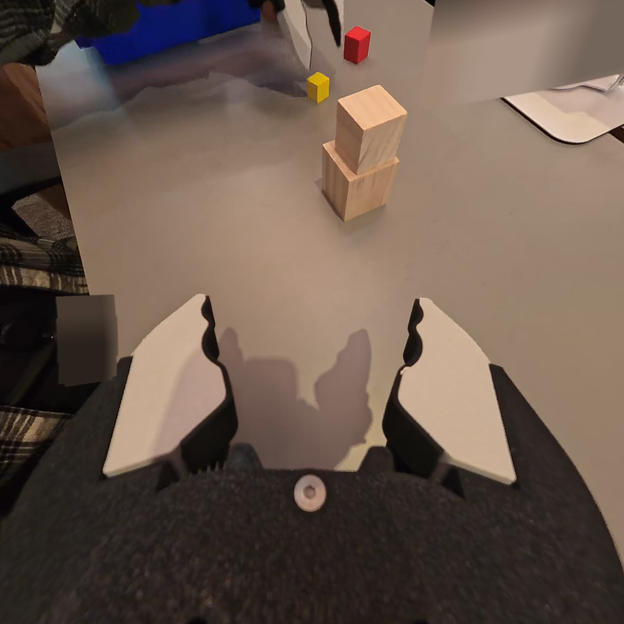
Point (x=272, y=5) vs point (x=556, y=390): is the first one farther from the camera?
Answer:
Yes
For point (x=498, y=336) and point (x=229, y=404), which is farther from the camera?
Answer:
Point (x=498, y=336)
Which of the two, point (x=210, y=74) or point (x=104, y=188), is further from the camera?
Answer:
Point (x=210, y=74)
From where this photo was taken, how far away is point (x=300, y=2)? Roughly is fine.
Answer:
26 cm
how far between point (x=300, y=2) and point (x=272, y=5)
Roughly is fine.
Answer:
3 cm
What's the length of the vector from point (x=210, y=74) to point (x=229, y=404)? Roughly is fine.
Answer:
47 cm
